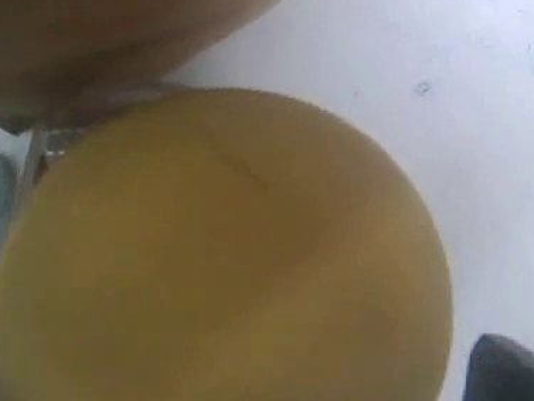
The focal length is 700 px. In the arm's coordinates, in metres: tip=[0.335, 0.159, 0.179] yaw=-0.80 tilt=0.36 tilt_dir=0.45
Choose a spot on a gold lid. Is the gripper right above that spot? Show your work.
Gold lid: pixel (220, 248)
Going straight down, the gripper lands at: (193, 360)
Offset right in the picture ≈ 0.005 m
Offset up in the picture ≈ 0.021 m
Picture right, in the arm's axes = (cos(yaw), sin(yaw)) = (cos(-0.80), sin(-0.80)) = (0.697, -0.717)
Picture up, in the arm's axes = (-sin(yaw), cos(yaw)) = (0.717, 0.697)
Move = offset right × picture right + offset up × picture up = 0.005 × (0.697, -0.717) + 0.021 × (0.717, 0.697) = (0.019, 0.011) m
Goal = tip + move = (0.335, 0.159) + (0.019, 0.011) = (0.354, 0.170) m
Distance to move = √(0.019² + 0.011²) = 0.022 m
Lined up (within 0.02 m)? 0.022 ≥ 0.02, so no
